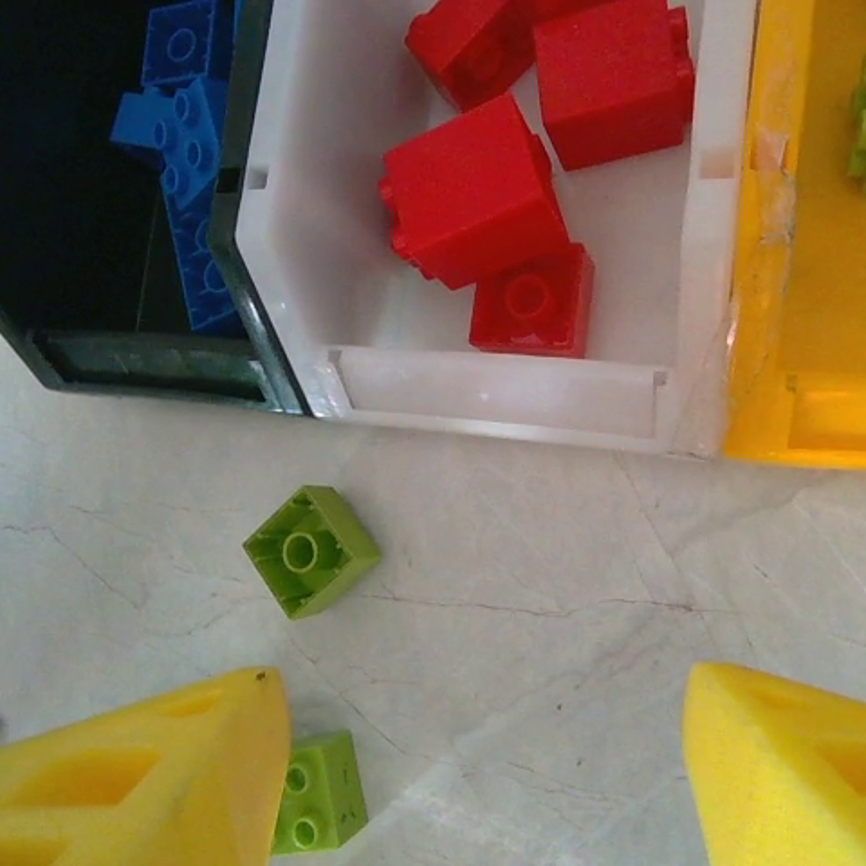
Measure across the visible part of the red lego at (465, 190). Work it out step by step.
Physical size ≈ 4.1 cm
Edge pixels: (440, 126), (498, 271)
Apparent size = √((498 - 440)² + (271 - 126)²) = 156 px
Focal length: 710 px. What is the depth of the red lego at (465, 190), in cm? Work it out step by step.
Depth = focal length · physical size / apparent size = 710 · 4.1 / 156 = 18.7 cm
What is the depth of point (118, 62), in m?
0.270
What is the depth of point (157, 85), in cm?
26.4
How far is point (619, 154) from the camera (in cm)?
22.4
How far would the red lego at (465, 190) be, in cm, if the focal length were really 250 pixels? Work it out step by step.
Depth = focal length · physical size / apparent size = 250 · 4.1 / 156 = 6.6 cm
